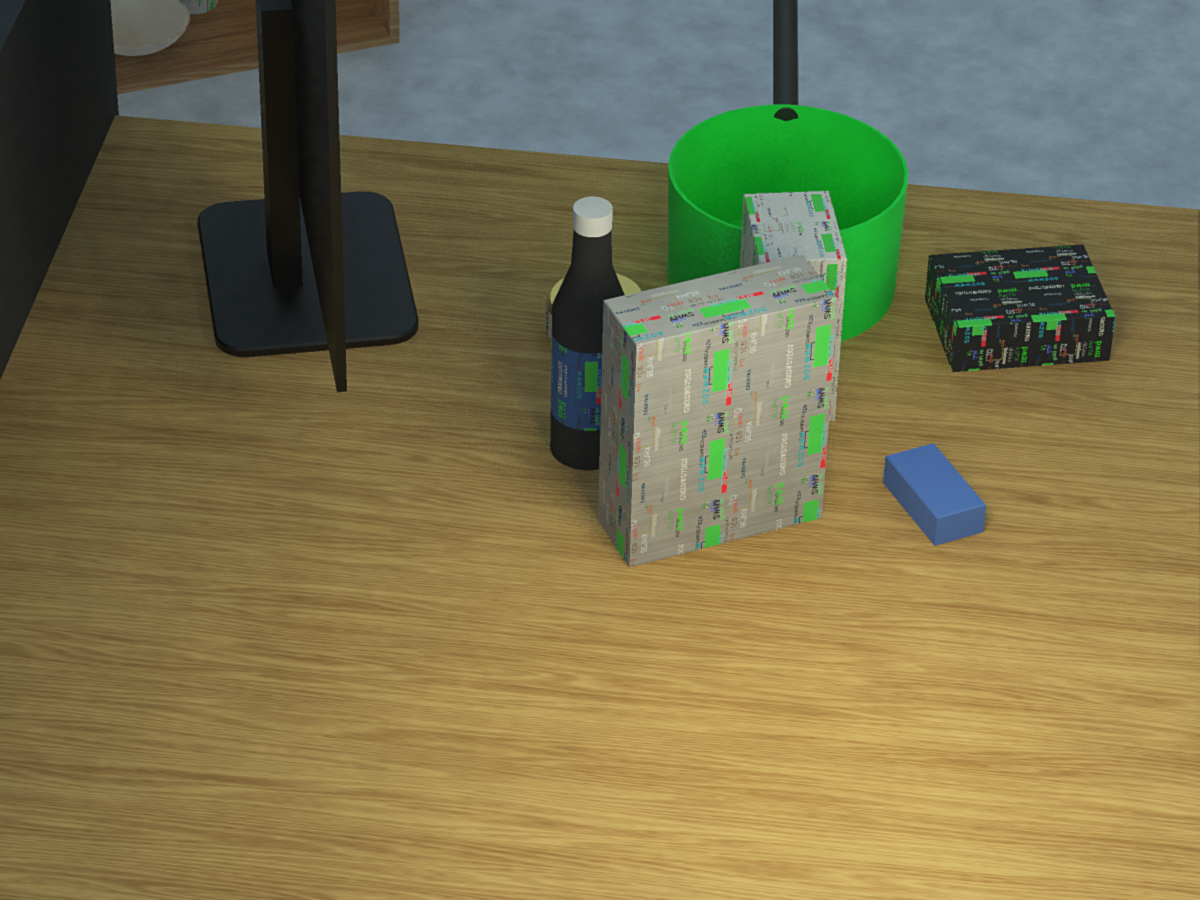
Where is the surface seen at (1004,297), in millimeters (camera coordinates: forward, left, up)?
(2994, -334, 126)

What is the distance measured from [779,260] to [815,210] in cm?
15.7

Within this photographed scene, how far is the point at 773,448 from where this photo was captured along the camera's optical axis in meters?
2.77

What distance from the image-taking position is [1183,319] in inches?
120.26

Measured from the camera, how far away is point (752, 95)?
4.79 metres

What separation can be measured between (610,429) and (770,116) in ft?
1.51

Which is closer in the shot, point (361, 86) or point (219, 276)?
point (219, 276)

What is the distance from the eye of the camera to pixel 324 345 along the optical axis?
2.99 m

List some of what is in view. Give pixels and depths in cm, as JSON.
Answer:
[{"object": "bottle", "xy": [581, 337], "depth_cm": 279.7}, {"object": "block", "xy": [934, 494], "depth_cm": 281.3}]

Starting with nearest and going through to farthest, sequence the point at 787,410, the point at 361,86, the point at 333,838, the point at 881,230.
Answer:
the point at 333,838
the point at 787,410
the point at 881,230
the point at 361,86

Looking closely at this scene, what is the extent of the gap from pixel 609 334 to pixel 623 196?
503 mm

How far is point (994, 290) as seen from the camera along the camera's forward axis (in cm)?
300.2

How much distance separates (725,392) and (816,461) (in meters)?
0.12

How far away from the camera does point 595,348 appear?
2.80 m

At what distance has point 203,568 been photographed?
2.77m

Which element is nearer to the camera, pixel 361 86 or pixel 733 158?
pixel 733 158

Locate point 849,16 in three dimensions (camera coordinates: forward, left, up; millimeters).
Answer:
(4958, -341, 593)

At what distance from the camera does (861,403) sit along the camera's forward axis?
295.3 cm
